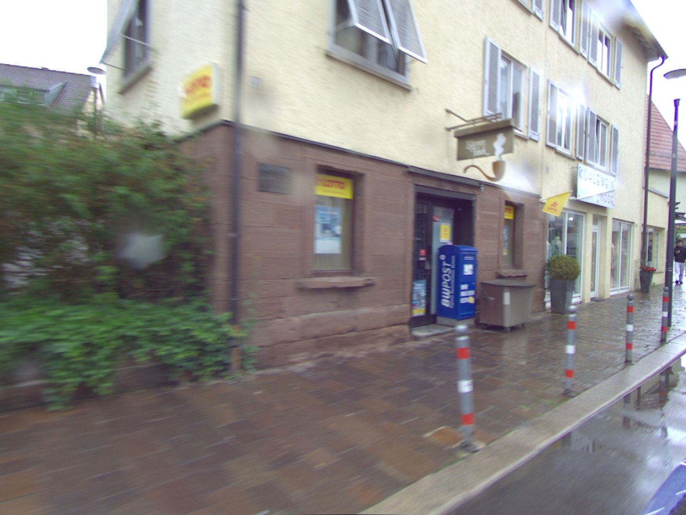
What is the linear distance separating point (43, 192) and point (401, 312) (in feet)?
14.9

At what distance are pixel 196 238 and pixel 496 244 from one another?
575 cm

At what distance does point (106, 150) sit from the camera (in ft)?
13.2

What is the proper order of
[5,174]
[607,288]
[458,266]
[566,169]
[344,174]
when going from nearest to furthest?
[5,174] → [344,174] → [458,266] → [566,169] → [607,288]

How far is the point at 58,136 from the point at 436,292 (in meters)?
5.85

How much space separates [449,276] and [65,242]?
219 inches

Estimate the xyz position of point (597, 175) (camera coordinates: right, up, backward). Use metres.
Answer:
(6.81, 2.11, -11.23)

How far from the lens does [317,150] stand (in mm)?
5259

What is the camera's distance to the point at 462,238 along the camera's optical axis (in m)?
7.84

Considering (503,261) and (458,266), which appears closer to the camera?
(458,266)

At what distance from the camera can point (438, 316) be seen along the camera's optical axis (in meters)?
7.48

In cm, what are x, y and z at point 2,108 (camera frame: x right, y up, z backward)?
(-339, 143, -431)

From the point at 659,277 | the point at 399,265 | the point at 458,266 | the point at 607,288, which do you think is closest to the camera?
the point at 399,265

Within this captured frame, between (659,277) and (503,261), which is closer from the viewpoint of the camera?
(503,261)

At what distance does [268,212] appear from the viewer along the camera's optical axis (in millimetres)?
4840

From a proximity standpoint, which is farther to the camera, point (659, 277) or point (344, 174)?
point (659, 277)

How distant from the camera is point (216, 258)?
14.8ft

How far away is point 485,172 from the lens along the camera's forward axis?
6653mm

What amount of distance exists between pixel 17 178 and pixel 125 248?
3.51 ft

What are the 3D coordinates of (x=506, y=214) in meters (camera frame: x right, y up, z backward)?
(3.48, 0.88, -8.93)

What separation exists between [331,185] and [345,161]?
1.23ft

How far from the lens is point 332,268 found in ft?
18.6

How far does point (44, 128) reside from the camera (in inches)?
179
